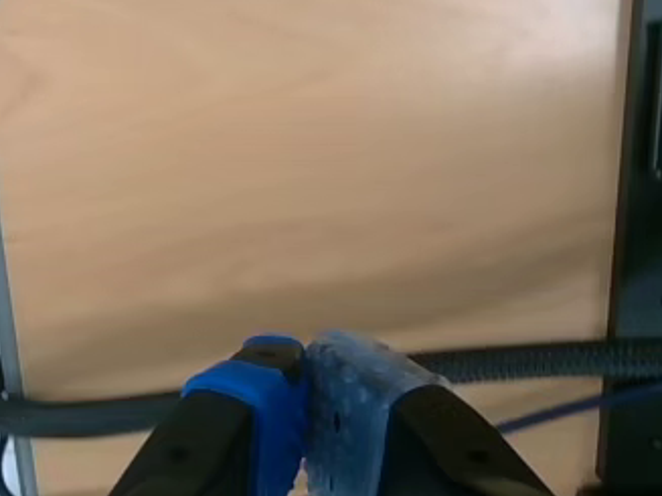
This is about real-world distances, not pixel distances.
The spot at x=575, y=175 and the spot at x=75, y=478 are 23.0 centimeters apart.
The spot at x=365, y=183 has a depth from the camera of 30.6 centimeters.
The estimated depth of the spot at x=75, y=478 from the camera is 31.1 centimeters.
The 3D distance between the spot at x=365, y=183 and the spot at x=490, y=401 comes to 10.3 centimeters.
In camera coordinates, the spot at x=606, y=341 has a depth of 29.2 centimeters.
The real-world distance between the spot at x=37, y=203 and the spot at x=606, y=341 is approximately 21.2 centimeters.
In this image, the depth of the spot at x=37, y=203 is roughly 29.2 centimeters.
